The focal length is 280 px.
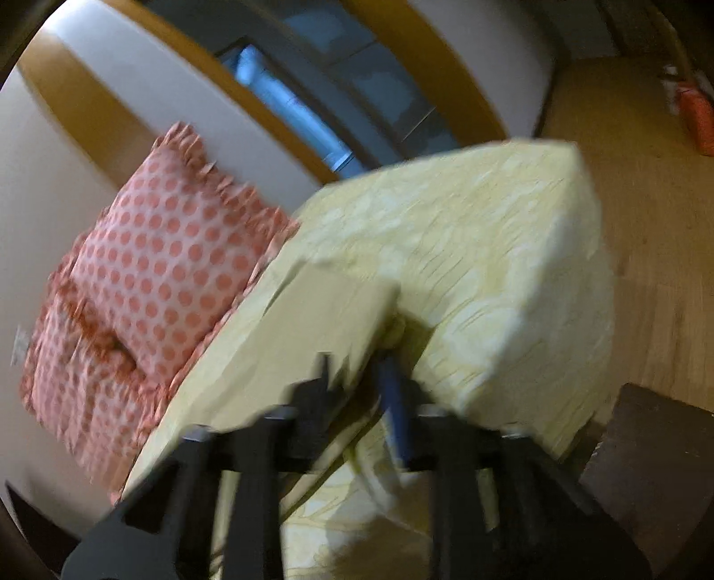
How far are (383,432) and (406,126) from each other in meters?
1.411

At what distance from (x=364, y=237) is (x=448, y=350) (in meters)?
0.147

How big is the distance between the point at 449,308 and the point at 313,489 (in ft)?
0.335

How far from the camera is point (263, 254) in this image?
0.435 meters

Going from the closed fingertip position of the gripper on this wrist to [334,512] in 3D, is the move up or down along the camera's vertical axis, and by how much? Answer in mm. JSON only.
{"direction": "down", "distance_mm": 52}

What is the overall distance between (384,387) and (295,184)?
653 mm

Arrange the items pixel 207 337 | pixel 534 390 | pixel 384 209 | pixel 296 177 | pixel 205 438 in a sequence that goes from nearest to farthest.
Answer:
1. pixel 205 438
2. pixel 534 390
3. pixel 384 209
4. pixel 207 337
5. pixel 296 177

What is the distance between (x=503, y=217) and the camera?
0.419 feet

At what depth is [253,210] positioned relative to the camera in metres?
0.488

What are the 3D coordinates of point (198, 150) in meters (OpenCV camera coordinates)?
(-0.341, -0.309, 0.471)

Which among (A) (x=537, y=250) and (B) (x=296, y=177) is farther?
(B) (x=296, y=177)

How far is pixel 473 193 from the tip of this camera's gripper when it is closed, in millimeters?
130

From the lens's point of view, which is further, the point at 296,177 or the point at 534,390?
the point at 296,177

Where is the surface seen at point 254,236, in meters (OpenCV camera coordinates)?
(-0.175, -0.098, 0.450)

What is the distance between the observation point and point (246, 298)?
395 mm

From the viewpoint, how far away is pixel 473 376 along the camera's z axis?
0.090 metres

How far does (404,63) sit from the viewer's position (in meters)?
1.017

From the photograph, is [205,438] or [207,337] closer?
[205,438]

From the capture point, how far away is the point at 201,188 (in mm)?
424

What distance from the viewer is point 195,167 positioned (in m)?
0.450

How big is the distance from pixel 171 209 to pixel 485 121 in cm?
147.7

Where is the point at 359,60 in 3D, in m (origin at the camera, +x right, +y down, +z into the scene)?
(0.020, -1.119, 0.978)

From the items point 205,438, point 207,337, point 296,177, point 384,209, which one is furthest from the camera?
point 296,177

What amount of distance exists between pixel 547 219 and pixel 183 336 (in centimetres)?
50.8

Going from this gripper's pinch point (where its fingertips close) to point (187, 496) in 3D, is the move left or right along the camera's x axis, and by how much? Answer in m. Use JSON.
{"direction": "left", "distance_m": 0.040}

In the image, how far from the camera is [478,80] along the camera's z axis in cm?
101.4

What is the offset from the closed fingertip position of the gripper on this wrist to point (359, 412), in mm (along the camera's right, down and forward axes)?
(1, 16, -16)
